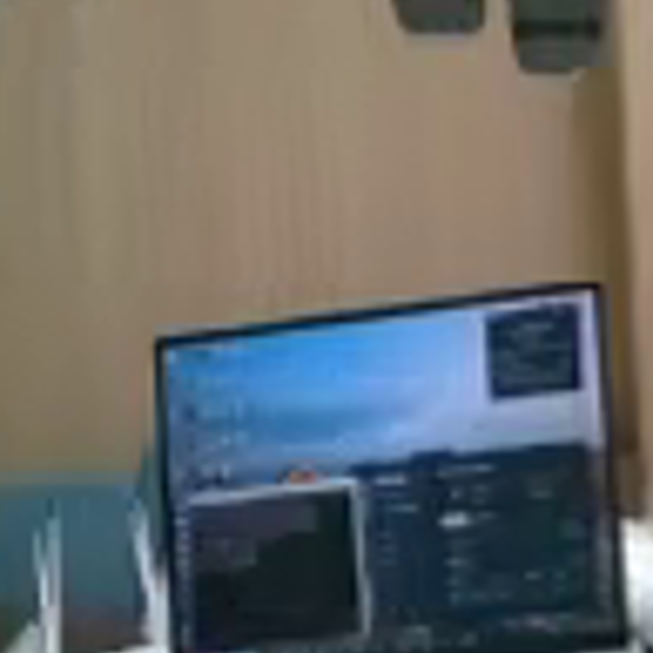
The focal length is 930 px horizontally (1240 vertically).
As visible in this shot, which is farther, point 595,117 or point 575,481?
point 595,117

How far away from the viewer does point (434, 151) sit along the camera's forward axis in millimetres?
2679

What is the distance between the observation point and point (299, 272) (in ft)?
8.972

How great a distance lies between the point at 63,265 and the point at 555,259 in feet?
4.692

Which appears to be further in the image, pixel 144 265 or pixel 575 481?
pixel 144 265

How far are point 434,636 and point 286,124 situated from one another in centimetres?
184.1

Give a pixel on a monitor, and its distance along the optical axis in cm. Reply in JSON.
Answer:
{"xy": [393, 481], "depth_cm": 108.3}

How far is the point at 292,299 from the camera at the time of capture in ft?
8.983

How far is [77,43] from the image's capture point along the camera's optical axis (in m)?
2.821

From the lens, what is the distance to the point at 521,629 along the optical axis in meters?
1.027

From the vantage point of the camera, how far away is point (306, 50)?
2.728 m

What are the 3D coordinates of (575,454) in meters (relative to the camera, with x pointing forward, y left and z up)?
(1.026, -0.284, -0.110)

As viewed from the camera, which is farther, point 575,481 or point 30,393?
point 30,393

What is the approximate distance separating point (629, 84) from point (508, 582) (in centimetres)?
177.9

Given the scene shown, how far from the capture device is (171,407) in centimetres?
116.3

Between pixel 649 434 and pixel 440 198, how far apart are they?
79.0 centimetres

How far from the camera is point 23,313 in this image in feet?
9.400

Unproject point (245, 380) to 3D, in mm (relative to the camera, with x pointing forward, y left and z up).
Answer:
(1142, 94, -50)
